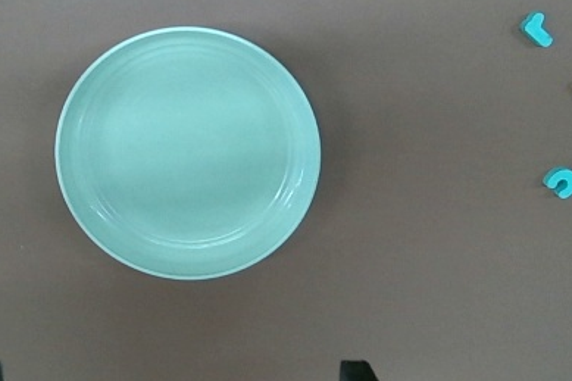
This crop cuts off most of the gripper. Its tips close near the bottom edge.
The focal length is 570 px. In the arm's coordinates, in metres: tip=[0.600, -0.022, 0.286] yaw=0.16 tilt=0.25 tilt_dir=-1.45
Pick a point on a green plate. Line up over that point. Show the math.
Green plate: at (186, 150)
Spot straight below the gripper: (197, 116)
Error right in the image ≈ -0.009 m
Error up in the image ≈ -0.027 m
Image right, in the arm's axes = (cos(yaw), sin(yaw)) = (cos(0.16), sin(0.16)) = (0.987, 0.159)
Image up, in the arm's axes = (-sin(yaw), cos(yaw)) = (-0.159, 0.987)
Move = error right × image right + error up × image up = -0.009 × (0.987, 0.159) + (-0.027) × (-0.159, 0.987) = (-0.005, -0.028) m
New position = tip + move = (0.600, -0.022) + (-0.005, -0.028) = (0.595, -0.050) m
Length of the move = √((-0.005)² + (-0.028)²) = 0.028 m
Lined up already (within 0.02 m)? 0.028 ≥ 0.02, so no
